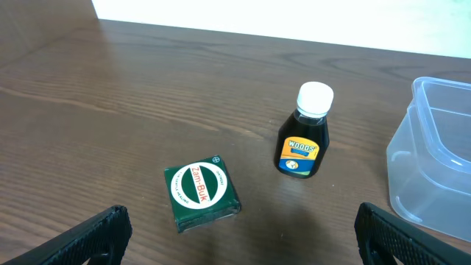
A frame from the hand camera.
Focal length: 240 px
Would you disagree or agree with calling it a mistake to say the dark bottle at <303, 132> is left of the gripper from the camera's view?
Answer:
agree
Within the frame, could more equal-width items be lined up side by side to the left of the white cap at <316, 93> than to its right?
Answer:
yes
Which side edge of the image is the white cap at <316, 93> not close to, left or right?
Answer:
left
